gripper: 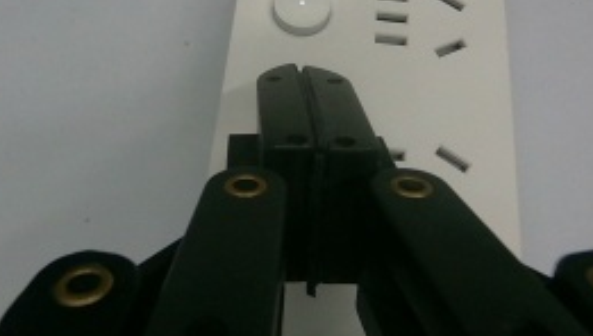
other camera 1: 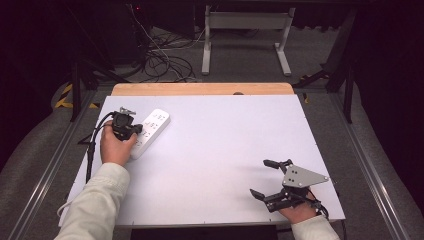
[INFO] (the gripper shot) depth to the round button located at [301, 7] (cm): 12.3
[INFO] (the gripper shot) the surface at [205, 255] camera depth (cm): 6.1
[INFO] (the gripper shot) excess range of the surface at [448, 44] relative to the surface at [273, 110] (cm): 3.3
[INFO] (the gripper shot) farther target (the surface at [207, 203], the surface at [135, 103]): surface at [135, 103]
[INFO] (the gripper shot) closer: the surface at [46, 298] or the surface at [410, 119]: surface at [46, 298]
